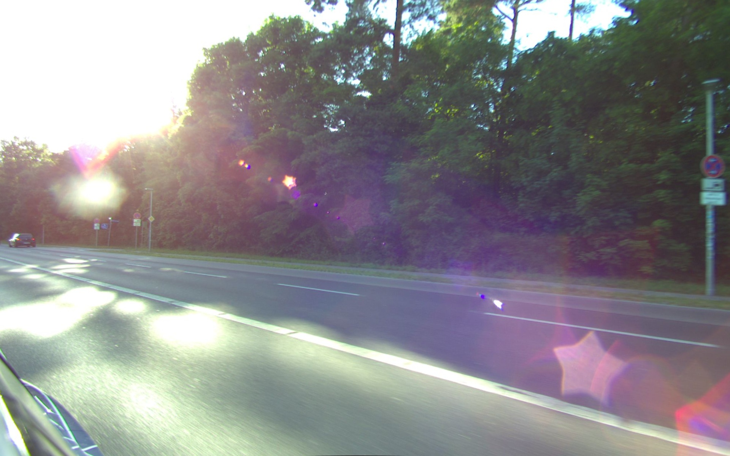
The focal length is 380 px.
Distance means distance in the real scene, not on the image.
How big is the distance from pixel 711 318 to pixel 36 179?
77.7 meters

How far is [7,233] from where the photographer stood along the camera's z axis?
3022 inches

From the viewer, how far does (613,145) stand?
522 inches

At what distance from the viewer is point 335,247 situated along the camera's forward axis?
22967mm

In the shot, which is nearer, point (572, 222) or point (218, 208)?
point (572, 222)

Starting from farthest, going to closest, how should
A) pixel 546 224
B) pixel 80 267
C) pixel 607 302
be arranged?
pixel 80 267
pixel 546 224
pixel 607 302

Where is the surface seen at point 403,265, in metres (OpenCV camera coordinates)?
(2.18, 1.90, 18.96)

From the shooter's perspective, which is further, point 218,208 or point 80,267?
point 218,208

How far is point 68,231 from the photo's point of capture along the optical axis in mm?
51787

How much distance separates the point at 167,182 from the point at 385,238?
26.8 m

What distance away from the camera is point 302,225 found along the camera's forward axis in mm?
25303

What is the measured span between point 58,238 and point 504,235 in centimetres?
6347

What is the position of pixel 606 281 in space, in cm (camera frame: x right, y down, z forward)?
(785, 170, 1206)

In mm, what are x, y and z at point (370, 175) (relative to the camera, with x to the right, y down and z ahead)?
(577, -2594, 19852)

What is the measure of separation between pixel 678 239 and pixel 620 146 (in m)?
3.55

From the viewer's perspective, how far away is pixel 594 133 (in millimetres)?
14885

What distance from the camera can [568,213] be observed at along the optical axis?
44.7 feet

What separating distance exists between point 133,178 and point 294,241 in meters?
34.5

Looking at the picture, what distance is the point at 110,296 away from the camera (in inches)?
362

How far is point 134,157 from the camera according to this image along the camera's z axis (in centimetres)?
4530

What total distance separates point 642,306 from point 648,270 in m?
5.78

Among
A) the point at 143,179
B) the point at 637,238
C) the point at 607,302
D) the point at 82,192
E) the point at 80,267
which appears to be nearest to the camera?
the point at 607,302

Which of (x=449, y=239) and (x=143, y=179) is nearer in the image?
(x=449, y=239)
